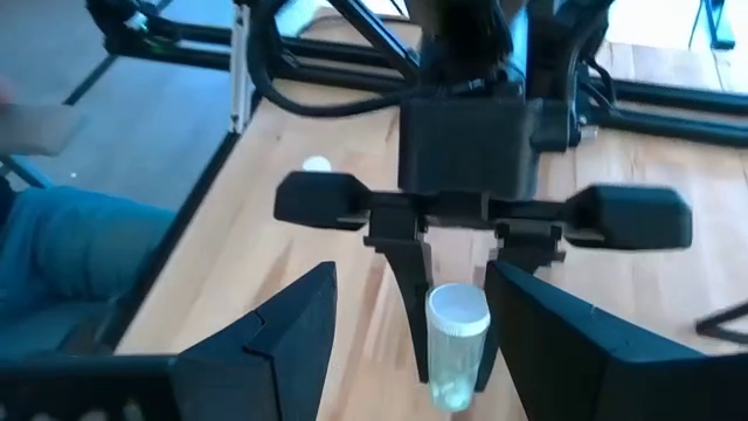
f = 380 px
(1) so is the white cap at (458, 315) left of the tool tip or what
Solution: No.
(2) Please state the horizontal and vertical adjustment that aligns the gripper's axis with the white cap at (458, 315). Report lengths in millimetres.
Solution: 20mm to the right / 37mm down.
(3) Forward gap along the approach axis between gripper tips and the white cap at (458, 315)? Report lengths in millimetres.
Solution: Approximately 34mm.
